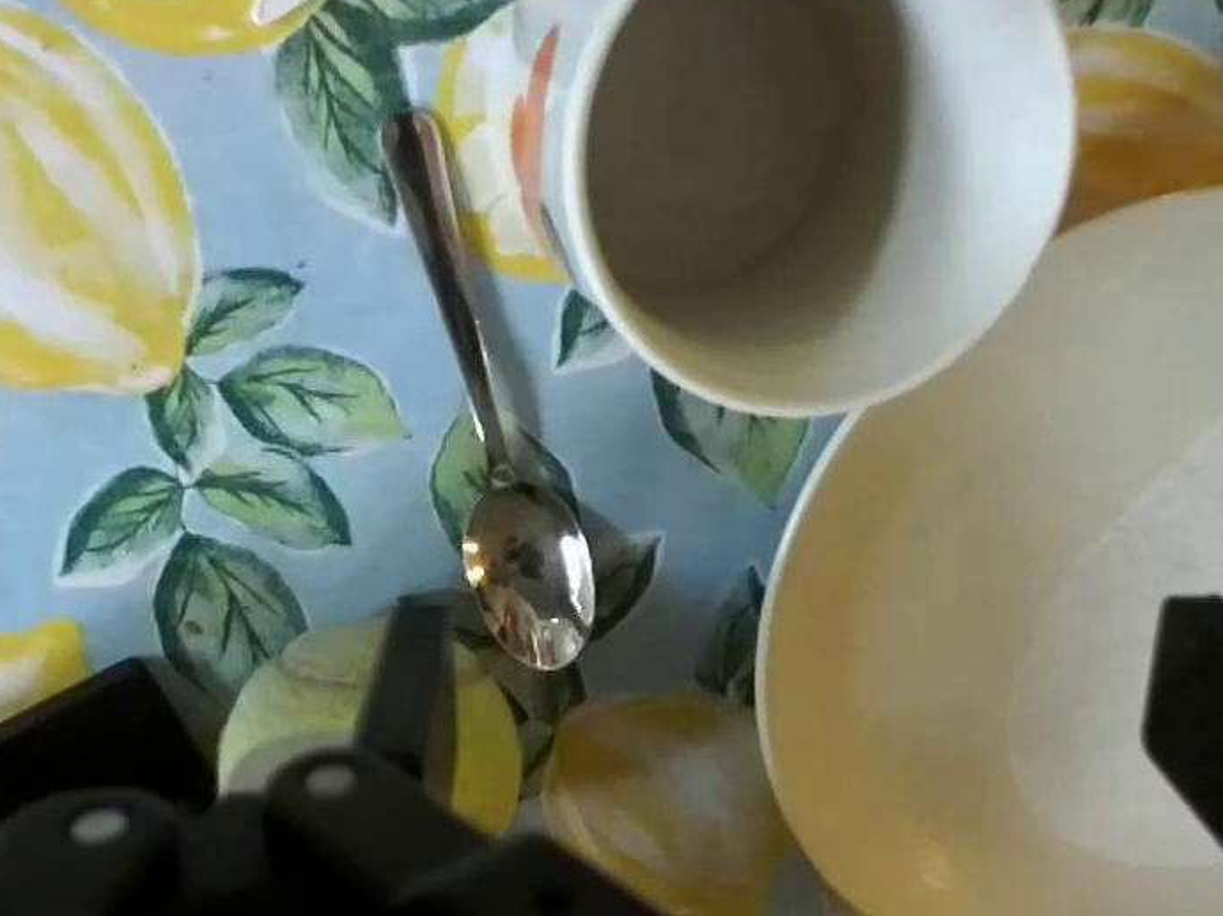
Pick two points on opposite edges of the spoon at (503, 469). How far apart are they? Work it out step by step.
Real size ≈ 12.7 cm
Opposite edges: (414, 112), (553, 669)
Size in the image = sqrt((553 - 414)^2 + (669 - 112)^2) = 574 px
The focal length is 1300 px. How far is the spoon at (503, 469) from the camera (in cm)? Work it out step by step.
Depth = focal length * real size / size in the image = 1300 * 12.7 / 574 = 28.8 cm
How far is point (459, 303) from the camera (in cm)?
28.6
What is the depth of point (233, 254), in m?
0.28
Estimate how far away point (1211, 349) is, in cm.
32.2
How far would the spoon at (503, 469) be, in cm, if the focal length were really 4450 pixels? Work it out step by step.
Depth = focal length * real size / size in the image = 4450 * 12.7 / 574 = 98.5 cm
